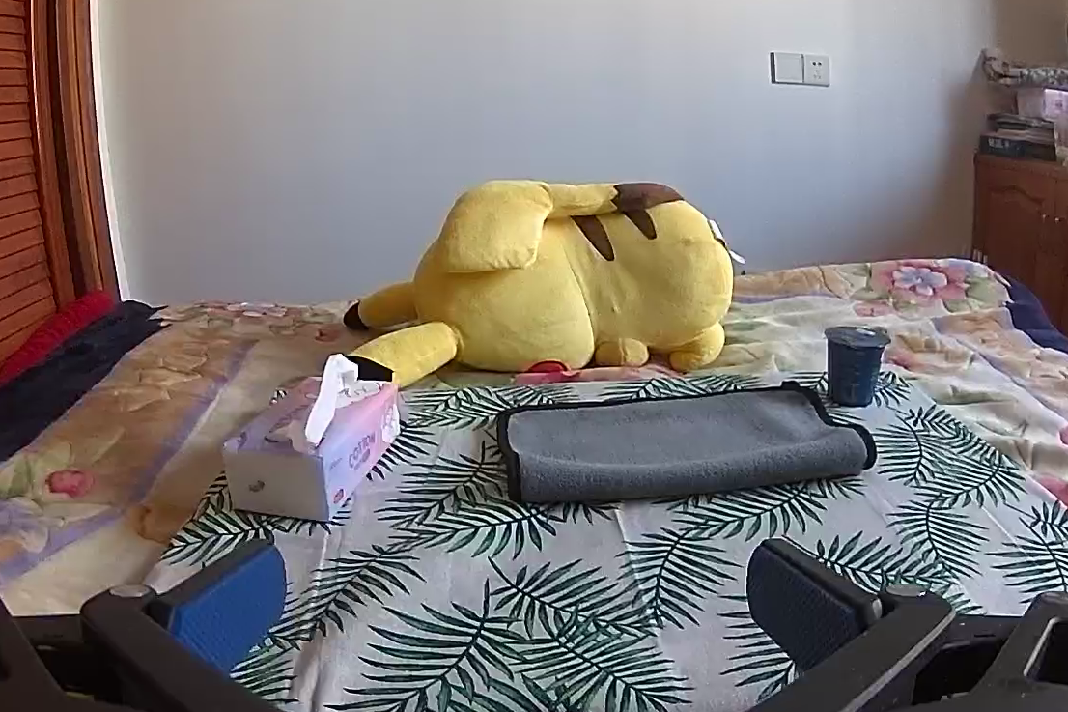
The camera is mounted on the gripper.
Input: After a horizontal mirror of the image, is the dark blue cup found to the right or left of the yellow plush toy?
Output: left
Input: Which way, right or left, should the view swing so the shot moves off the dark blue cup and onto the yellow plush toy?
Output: left
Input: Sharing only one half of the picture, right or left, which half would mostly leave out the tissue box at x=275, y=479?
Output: right
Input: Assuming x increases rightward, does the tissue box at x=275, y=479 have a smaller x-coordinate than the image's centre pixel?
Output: yes
